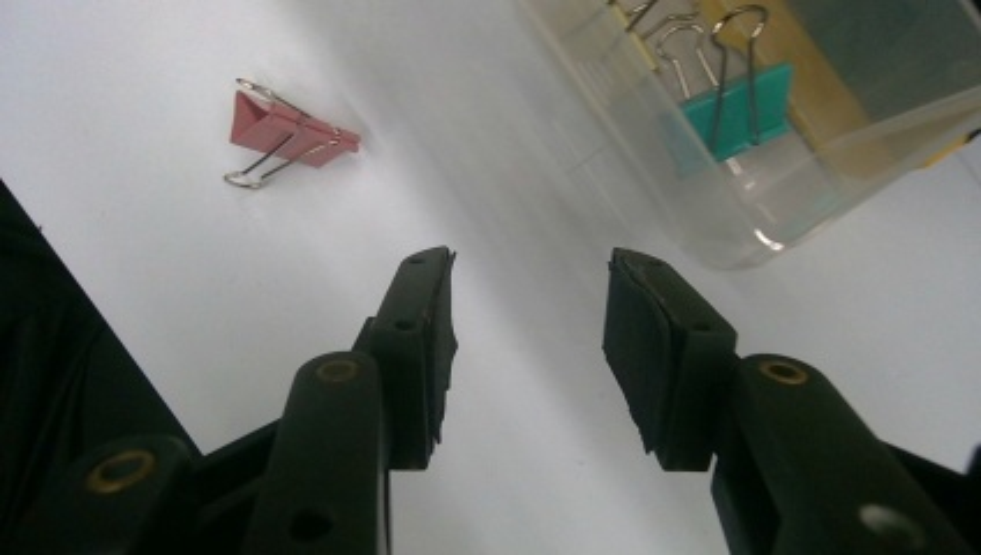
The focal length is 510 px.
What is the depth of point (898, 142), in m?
0.153
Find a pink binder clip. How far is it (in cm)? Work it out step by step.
Location: (274, 128)
Edges: (233, 132), (357, 147)
Span in the image = sqrt((357 - 233)**2 + (147 - 132)**2) = 125 px
True span ~ 4.6 cm
Distance from the camera = focal length * true span / span in the image = 510 * 4.6 / 125 = 18.8 cm
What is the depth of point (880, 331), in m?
0.216
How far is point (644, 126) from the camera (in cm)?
21.8
